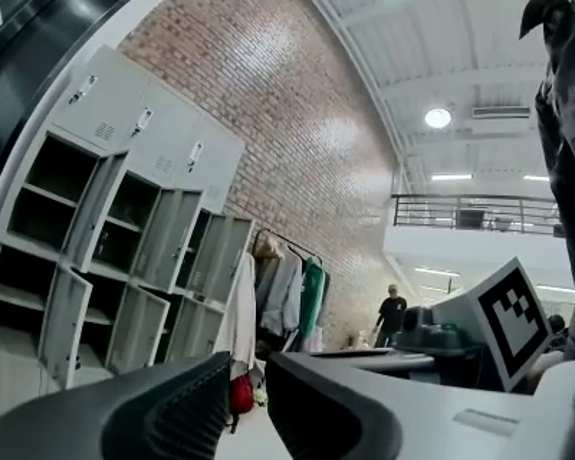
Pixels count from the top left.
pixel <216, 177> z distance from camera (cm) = 107.6
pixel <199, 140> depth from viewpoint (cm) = 98.4
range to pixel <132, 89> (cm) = 70.6
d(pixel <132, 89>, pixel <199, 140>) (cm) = 38.4
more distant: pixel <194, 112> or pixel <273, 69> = pixel <273, 69>
